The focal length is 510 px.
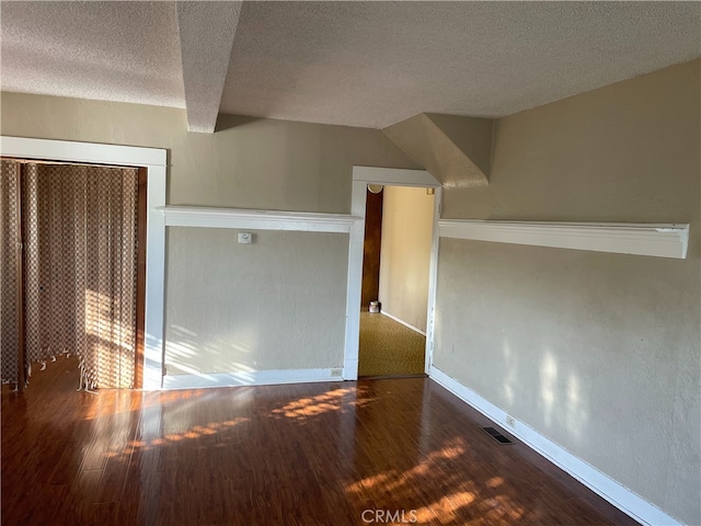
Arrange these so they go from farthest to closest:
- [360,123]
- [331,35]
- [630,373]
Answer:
1. [360,123]
2. [630,373]
3. [331,35]

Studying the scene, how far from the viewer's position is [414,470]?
3.02 m

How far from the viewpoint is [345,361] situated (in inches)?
181

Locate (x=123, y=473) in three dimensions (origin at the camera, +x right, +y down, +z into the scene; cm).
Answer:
(-125, 116, 281)

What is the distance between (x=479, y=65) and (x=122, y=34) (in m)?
1.73

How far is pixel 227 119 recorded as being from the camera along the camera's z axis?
4.12 metres

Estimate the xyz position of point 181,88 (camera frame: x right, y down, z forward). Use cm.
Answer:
(-112, -115, 337)

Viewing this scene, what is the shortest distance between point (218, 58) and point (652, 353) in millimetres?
2517

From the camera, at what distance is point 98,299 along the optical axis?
3955mm

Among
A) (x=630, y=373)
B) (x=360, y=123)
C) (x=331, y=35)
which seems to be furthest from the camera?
(x=360, y=123)

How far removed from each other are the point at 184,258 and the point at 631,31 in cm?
334

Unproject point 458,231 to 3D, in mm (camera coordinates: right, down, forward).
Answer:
(920, -266, 4352)

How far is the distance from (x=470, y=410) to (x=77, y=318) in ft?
10.3

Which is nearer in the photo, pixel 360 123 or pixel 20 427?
pixel 20 427

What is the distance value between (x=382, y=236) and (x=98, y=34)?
6441 mm

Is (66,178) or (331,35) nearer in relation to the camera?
(331,35)

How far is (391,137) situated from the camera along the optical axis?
14.7 feet

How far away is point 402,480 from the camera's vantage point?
289 cm

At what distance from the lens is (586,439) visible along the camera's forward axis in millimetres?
2965

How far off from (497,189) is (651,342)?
1.68 metres

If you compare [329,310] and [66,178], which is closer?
[66,178]

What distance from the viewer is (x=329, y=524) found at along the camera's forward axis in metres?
2.45

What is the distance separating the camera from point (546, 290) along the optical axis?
3312 mm
